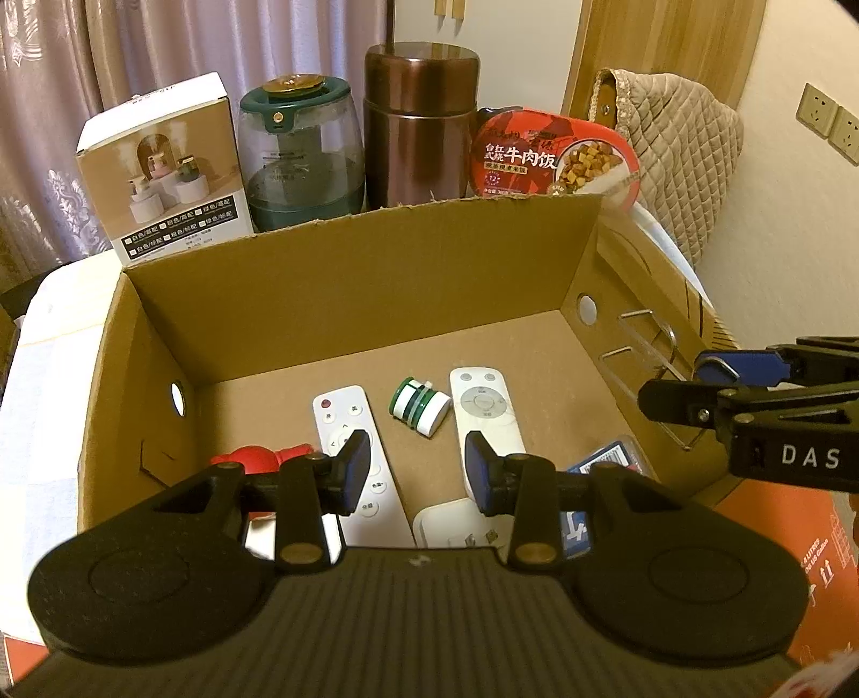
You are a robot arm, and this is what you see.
Depth-wise, the small green-and-white jar or the brown metal canister: which comes first?
The small green-and-white jar
Can you estimate how far the white product carton at pixel (161, 167) is from the small green-and-white jar at pixel (419, 406)? Roughly is fine.
269 mm
Which of the two, the red meal bowl or the open cardboard box, is further from the camera?
The red meal bowl
What width must the gripper clear to close on the small green-and-white jar? Roughly is fine.
37 mm
